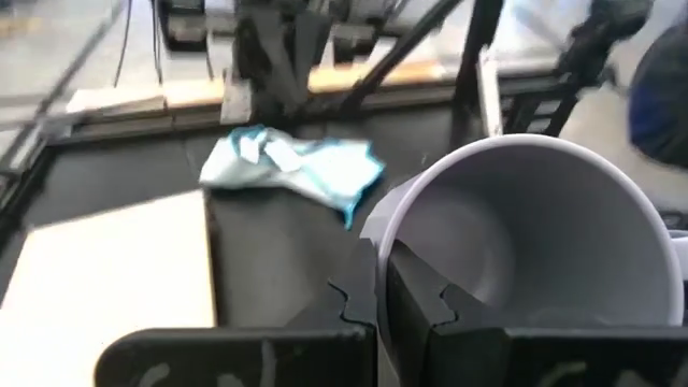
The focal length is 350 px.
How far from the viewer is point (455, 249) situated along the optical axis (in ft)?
0.491

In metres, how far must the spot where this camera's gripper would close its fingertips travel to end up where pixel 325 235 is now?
0.342

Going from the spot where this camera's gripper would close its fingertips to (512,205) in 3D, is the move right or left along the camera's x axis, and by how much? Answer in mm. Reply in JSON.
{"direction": "right", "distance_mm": 54}

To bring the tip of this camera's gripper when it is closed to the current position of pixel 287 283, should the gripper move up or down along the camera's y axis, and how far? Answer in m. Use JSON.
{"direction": "down", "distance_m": 0.081}

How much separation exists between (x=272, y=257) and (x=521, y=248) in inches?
13.09

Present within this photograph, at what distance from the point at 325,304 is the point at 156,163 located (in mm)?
570

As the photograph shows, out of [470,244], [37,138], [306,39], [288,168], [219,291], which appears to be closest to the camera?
[470,244]

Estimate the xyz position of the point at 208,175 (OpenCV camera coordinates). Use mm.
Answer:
(-193, -30, 482)

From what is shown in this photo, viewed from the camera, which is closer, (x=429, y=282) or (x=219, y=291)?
(x=429, y=282)

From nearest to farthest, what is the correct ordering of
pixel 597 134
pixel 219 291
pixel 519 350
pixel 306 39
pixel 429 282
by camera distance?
pixel 519 350 < pixel 429 282 < pixel 306 39 < pixel 219 291 < pixel 597 134

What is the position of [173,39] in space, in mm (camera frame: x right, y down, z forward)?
(-139, -127, 278)

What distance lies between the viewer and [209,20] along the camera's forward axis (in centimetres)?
27.1

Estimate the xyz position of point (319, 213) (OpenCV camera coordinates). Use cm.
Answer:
(-3.7, 2.2, 47.3)

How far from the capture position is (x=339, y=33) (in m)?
0.314

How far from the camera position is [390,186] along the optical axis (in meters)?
0.504

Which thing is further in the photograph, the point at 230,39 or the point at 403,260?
the point at 230,39

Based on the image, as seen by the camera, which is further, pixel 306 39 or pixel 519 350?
pixel 306 39

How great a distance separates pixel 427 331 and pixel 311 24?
0.267 meters

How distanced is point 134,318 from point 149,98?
1.556 feet

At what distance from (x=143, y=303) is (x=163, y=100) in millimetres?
437

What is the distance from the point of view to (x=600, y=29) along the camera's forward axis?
1.978 feet

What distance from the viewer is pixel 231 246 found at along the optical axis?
439mm

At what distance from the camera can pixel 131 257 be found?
0.383 metres

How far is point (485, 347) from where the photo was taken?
41 millimetres

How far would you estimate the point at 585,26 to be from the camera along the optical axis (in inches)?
24.42

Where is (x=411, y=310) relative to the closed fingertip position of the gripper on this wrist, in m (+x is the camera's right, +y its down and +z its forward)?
(0.003, 0.004, -0.040)

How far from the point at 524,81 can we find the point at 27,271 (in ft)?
2.661
